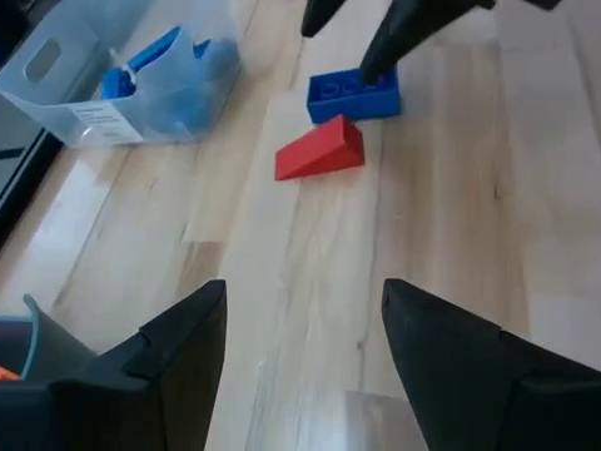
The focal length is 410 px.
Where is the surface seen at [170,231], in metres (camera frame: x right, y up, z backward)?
(-0.097, -0.004, -0.296)

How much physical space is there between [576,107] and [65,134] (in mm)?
404

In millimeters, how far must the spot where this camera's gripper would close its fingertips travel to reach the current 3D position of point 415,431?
119

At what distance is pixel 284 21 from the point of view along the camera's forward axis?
16.16 inches

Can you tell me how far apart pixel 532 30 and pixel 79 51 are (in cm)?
42.0

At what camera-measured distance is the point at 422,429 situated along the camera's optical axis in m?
0.088

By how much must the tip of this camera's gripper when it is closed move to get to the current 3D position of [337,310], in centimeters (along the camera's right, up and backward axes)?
(2.0, -2.7, -12.0)

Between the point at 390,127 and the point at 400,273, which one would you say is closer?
the point at 400,273

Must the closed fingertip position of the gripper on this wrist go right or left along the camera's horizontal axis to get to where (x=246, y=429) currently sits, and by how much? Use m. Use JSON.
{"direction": "left", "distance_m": 0.029}

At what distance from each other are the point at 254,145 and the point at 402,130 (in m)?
0.112

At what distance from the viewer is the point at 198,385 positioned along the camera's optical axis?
7.6 cm

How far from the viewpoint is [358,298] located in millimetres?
230

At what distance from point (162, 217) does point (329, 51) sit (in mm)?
206

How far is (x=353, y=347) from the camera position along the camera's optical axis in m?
0.216

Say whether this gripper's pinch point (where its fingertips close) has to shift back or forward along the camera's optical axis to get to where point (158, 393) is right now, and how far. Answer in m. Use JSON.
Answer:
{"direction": "back", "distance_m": 0.053}

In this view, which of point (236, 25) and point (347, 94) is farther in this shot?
point (236, 25)

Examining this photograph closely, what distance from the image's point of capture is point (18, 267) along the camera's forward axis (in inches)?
12.51

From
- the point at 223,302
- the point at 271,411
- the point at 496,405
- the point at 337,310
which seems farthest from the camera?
the point at 337,310

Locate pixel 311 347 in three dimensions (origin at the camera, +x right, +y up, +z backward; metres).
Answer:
(0.005, -0.067, -0.222)

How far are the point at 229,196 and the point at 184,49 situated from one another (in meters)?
0.115

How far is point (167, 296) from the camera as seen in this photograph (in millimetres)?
264

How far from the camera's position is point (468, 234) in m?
0.235

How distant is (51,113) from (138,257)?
0.167 metres

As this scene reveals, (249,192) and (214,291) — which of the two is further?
(249,192)

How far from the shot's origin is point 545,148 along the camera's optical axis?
252 mm

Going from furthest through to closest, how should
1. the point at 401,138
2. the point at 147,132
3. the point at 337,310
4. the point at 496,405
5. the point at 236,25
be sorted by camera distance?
the point at 236,25 → the point at 147,132 → the point at 401,138 → the point at 337,310 → the point at 496,405

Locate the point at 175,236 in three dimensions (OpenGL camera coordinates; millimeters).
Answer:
(-92, -8, -291)
